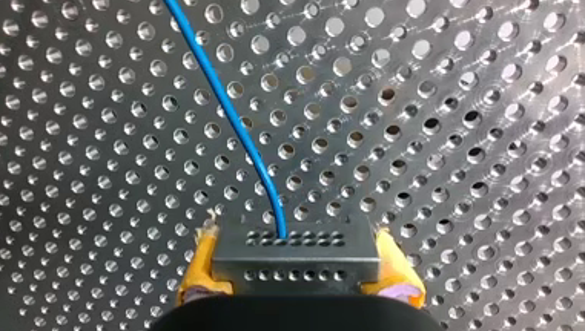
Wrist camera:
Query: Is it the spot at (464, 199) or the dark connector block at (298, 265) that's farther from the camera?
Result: The spot at (464, 199).
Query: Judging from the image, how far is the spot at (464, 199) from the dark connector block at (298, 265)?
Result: 0.173m.
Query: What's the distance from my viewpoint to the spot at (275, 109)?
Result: 0.257m.
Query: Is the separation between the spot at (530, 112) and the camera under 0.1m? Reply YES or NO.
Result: NO.
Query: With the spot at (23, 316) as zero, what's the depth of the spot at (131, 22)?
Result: -0.095m.
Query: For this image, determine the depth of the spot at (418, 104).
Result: 0.244m.
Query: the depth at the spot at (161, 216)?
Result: 0.297m.
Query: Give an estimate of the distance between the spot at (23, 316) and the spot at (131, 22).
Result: 0.245m.
